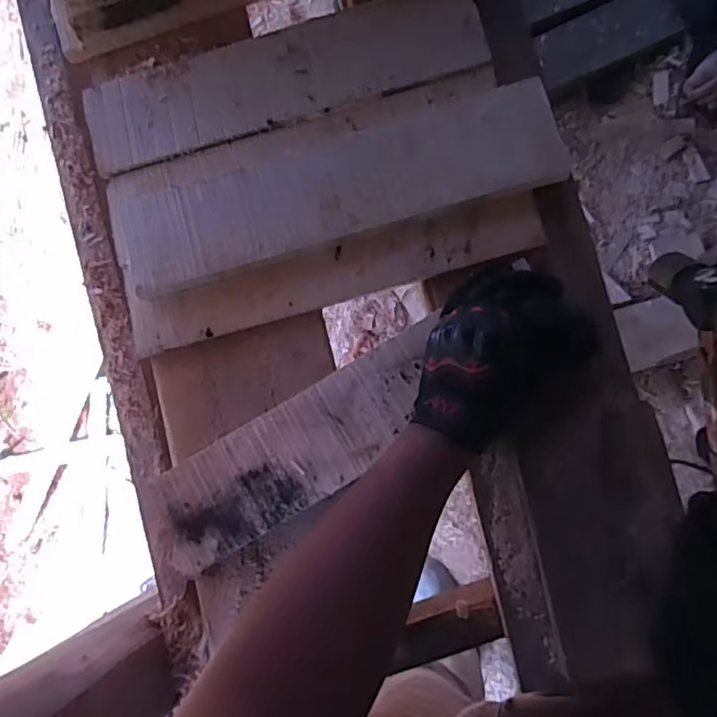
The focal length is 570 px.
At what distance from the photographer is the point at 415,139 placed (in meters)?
0.51

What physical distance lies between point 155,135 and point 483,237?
330 millimetres

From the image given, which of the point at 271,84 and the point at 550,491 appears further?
the point at 271,84

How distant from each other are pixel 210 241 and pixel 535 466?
0.34 m

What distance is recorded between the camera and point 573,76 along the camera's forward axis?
1.15m

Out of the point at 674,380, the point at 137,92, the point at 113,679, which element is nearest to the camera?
the point at 113,679

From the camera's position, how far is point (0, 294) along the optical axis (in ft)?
6.73

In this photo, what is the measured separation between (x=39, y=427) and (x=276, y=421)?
69.43 inches

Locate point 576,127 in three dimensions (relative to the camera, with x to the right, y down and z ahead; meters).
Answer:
(0.465, -0.493, 1.216)

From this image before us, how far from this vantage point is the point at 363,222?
1.663 feet

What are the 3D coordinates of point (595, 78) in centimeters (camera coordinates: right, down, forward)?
(48.9, -58.0, 118.0)

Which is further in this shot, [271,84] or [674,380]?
[674,380]

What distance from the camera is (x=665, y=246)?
1138mm

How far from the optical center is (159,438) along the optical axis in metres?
0.55

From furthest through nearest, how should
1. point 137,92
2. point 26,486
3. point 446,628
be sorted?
point 26,486 > point 137,92 > point 446,628

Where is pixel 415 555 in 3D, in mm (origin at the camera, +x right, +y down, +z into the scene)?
(39, 135, 391)

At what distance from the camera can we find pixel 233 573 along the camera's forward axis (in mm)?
508

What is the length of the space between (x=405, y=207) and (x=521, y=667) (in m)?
0.40

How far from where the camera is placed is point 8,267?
81.57 inches

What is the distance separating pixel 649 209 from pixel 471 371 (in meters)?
0.97

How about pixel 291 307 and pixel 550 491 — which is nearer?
pixel 550 491

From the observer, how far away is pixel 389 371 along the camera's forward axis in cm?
49.7

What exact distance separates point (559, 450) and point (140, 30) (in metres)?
0.56
